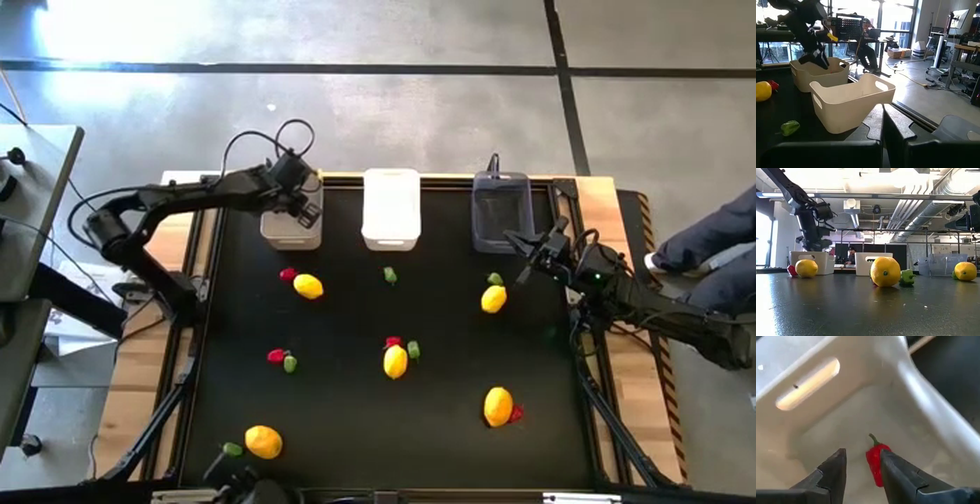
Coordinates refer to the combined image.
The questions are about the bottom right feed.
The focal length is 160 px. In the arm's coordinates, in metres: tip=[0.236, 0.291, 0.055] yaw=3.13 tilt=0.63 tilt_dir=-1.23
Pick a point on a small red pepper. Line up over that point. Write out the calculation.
Small red pepper: at (875, 464)
Where the gripper would land: (872, 459)
Gap right in the image ≈ 0.003 m
Gap up in the image ≈ -0.004 m
Image right, in the arm's axes = (cos(yaw), sin(yaw)) = (cos(3.13), sin(3.13)) = (-1.000, 0.012)
Image up, in the arm's axes = (-sin(yaw), cos(yaw)) = (-0.012, -1.000)
Move = gap right × image right + gap up × image up = 0.003 × (-1.000, 0.012) + (-0.004) × (-0.012, -1.000) = (-0.003, 0.004) m
Goal = tip + move = (0.236, 0.291) + (-0.003, 0.004) = (0.233, 0.295) m
Distance to move = √((-0.003)² + 0.004²) = 0.005 m
Lined up to begin with (within 0.02 m)? 0.005 < 0.02, so yes
